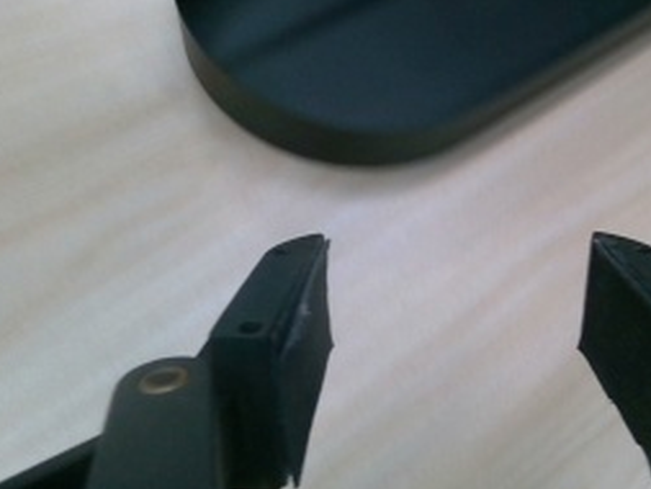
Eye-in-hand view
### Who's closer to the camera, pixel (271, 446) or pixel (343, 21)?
Pixel (271, 446) is closest.

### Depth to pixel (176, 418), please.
Approximately 0.065 meters.

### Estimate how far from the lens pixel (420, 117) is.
It's roughly 0.239 meters from the lens.

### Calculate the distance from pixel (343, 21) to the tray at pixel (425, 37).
I'd say 0.038 meters.

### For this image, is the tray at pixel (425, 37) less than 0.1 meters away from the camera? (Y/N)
N.

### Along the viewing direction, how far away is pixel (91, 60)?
Maybe 0.238 meters.

